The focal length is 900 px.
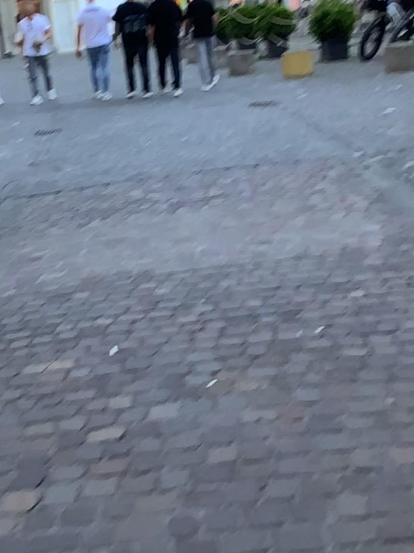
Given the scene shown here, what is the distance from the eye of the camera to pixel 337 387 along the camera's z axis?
2.97 meters

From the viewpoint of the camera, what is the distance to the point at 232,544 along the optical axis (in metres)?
2.17

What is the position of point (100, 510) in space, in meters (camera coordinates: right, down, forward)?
(-0.28, 0.60, 2.37)

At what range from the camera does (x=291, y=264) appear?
438 cm

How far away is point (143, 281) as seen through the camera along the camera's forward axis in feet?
14.3

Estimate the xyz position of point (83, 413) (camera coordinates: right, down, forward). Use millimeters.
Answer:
(-405, 446, 2976)

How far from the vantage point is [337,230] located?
493 centimetres

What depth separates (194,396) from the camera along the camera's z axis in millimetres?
3013

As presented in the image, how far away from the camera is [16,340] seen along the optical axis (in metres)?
3.76

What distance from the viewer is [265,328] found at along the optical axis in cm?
357

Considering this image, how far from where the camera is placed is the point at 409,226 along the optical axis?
4932 mm
